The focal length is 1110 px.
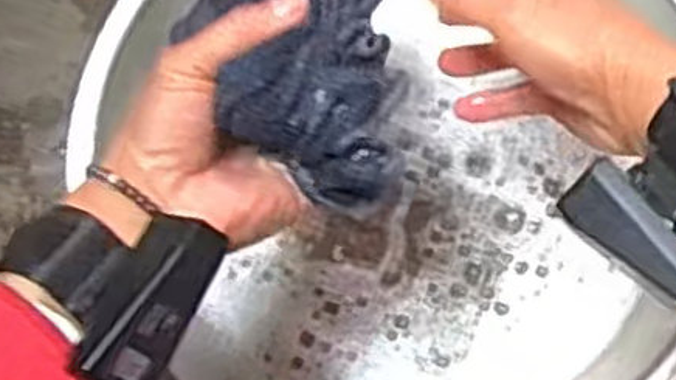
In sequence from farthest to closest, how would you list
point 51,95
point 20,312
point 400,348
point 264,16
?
point 51,95
point 400,348
point 264,16
point 20,312

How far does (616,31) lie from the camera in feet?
1.473

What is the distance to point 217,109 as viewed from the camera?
48.2cm

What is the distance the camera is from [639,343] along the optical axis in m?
0.646

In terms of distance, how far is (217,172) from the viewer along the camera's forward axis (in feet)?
1.599

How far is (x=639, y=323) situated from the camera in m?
0.649

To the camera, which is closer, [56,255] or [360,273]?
[56,255]

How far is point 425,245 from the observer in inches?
26.75

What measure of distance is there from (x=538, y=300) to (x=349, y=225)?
4.86 inches

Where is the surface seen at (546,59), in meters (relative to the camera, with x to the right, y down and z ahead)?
(0.088, -0.055, 0.462)

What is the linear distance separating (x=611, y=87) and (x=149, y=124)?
0.197 metres

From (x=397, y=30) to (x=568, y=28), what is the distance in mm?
261

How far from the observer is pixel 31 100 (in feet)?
2.494

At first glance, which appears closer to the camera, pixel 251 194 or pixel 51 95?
pixel 251 194

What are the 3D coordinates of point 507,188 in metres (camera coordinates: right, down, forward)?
(0.106, -0.001, 0.683)

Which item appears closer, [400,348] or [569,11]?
[569,11]

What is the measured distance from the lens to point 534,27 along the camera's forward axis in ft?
1.525

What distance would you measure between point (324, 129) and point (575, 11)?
0.118 metres

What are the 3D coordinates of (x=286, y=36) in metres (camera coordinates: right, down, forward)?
(-0.022, -0.067, 0.482)

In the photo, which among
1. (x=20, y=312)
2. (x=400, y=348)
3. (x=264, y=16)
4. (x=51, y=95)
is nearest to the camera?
(x=20, y=312)

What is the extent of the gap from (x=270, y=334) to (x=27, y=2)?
296 mm

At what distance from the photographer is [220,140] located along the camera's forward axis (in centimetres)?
49.2

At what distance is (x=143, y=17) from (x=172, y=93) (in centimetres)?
21.3
